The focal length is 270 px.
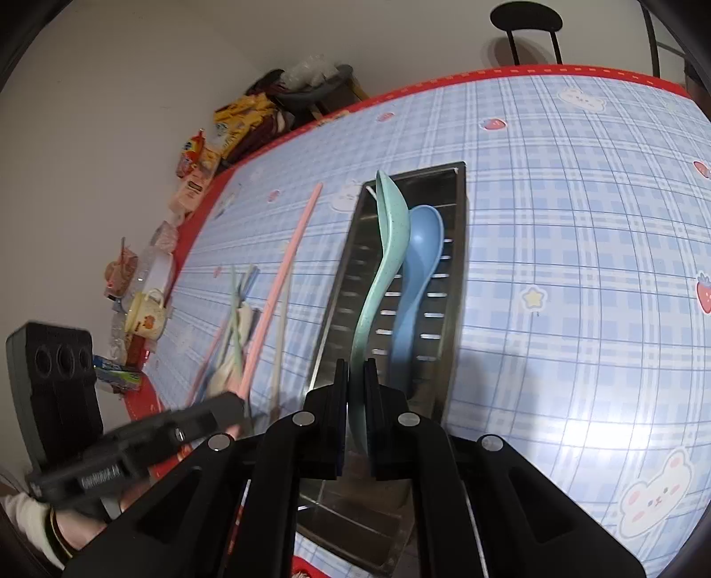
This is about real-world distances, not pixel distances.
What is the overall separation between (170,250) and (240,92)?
846 millimetres

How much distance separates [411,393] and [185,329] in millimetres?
430

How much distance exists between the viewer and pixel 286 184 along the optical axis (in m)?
0.42

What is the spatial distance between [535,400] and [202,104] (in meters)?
1.33

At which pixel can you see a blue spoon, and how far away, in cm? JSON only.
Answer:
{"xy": [420, 267], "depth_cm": 19.0}

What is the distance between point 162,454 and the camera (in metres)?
0.09

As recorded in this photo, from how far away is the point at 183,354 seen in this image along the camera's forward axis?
0.40 meters

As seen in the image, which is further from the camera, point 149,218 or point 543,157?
point 149,218

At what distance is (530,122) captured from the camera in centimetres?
20.4

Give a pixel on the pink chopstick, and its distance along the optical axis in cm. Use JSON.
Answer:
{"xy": [283, 276], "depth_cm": 31.1}

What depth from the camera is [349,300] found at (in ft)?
0.66

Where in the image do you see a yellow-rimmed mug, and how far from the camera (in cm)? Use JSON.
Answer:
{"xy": [144, 315], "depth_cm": 45.6}

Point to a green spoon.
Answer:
[385,249]

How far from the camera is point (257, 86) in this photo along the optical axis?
2.852ft

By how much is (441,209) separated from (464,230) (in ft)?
0.17

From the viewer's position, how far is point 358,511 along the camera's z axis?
0.503 ft

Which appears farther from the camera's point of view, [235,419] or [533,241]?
[533,241]

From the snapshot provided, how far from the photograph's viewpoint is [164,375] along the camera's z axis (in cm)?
42.2

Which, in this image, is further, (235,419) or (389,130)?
(389,130)

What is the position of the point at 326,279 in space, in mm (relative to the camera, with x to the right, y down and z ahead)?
(-27, -16, 269)

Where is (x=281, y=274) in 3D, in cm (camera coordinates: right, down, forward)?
(-8.6, -2.5, 31.5)
